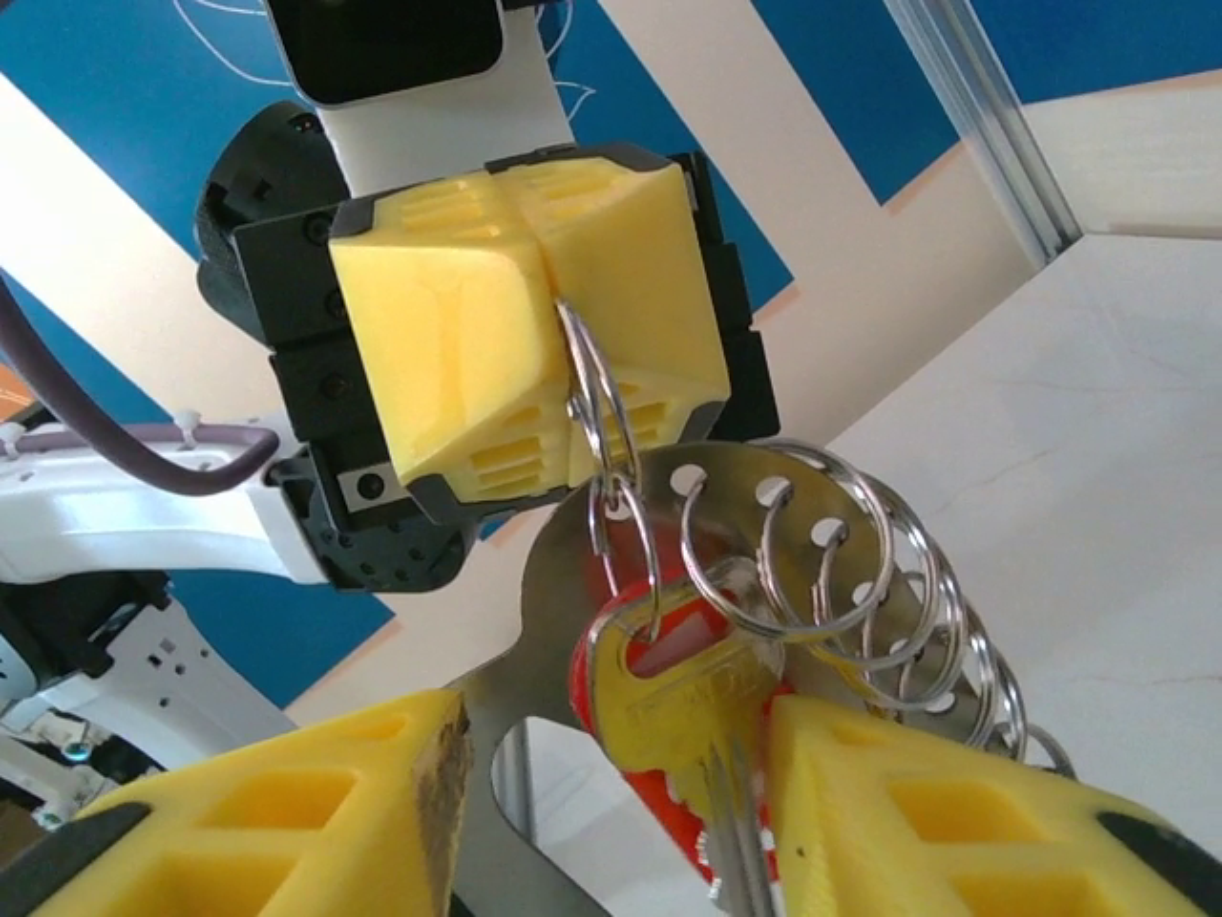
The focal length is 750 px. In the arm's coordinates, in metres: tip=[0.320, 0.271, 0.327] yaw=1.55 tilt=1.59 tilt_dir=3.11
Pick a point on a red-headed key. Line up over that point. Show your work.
Red-headed key: pixel (682, 820)
Where the gripper would land: (617, 726)
Gap right in the picture: about 0.000 m
Gap up in the picture: about -0.005 m
Picture right, in the arm's axes = (cos(yaw), sin(yaw)) = (cos(1.55), sin(1.55)) = (0.021, 1.000)
Picture up, in the arm's axes = (-sin(yaw), cos(yaw)) = (-1.000, 0.021)
Move = gap right * picture right + gap up * picture up = 0.000 * (0.021, 1.000) + (-0.005) * (-1.000, 0.021) = (0.005, 0.000) m
New position = tip + move = (0.320, 0.271) + (0.005, 0.000) = (0.325, 0.271) m
Length of the move = sqrt(0.005^2 + 0.000^2) = 0.005 m
Lined up to begin with (within 0.02 m)? 0.005 < 0.02, so yes
